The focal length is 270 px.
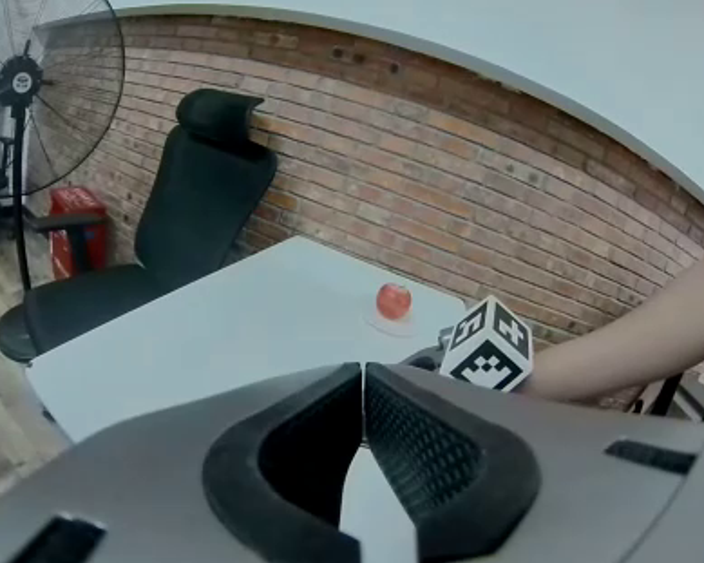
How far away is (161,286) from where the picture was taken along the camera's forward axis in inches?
34.94

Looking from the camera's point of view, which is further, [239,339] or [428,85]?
[428,85]

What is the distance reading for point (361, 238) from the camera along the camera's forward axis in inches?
34.84

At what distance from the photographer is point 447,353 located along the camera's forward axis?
273 millimetres

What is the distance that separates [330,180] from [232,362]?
25.18 inches

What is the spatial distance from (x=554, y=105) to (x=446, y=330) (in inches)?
30.17

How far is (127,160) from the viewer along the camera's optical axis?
958mm

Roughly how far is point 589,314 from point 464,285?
0.513 meters

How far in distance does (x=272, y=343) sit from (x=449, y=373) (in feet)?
0.980

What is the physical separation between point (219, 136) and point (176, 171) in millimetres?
226

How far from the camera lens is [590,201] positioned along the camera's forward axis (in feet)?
2.268

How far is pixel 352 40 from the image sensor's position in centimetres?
64.7

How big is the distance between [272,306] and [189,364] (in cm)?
20.8

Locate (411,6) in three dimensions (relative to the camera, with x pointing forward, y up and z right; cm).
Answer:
(48.1, 70.8, 15.6)

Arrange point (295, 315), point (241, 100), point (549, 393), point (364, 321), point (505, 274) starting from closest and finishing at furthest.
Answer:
point (549, 393)
point (295, 315)
point (364, 321)
point (241, 100)
point (505, 274)

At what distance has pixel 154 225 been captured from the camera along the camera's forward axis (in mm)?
829

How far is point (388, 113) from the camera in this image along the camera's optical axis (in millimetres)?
720

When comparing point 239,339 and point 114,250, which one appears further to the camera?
point 114,250

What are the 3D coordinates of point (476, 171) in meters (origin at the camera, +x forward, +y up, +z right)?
(0.735, 0.326, 0.383)

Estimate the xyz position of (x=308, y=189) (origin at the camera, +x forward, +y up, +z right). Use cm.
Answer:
(85.9, 30.2, -14.6)

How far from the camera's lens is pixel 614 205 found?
67.6cm

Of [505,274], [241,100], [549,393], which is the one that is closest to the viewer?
[549,393]

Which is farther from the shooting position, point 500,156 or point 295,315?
point 500,156
